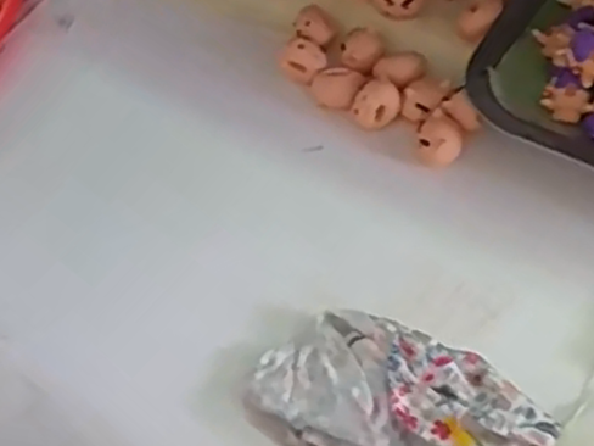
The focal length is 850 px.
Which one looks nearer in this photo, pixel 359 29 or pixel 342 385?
pixel 342 385

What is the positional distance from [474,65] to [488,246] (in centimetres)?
10.4

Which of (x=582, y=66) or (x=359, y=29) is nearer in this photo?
(x=582, y=66)

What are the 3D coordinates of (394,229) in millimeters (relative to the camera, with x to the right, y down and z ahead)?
(54, 4, 476)

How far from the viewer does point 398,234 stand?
47.4 cm

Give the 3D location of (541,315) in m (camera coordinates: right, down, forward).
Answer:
(0.123, 0.046, 0.445)

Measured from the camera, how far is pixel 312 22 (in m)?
0.535

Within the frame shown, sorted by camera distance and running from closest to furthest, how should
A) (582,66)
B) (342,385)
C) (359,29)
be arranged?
1. (342,385)
2. (582,66)
3. (359,29)

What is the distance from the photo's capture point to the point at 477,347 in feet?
1.427

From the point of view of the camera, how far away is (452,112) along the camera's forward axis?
492mm

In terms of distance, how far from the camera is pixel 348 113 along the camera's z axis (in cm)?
50.8

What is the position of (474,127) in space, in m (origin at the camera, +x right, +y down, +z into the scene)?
(0.100, -0.055, 0.493)

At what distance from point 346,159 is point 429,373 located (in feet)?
0.460

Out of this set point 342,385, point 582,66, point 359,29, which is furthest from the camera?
point 359,29

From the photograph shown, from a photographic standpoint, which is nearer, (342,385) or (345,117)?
(342,385)

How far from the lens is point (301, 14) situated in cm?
53.7

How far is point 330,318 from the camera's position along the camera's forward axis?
0.437 metres

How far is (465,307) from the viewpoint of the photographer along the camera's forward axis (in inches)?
17.65

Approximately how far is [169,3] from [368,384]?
293 millimetres

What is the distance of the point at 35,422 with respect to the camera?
442 millimetres

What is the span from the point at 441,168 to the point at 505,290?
3.14 inches

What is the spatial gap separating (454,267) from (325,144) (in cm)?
10.6

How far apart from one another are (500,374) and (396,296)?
0.066m
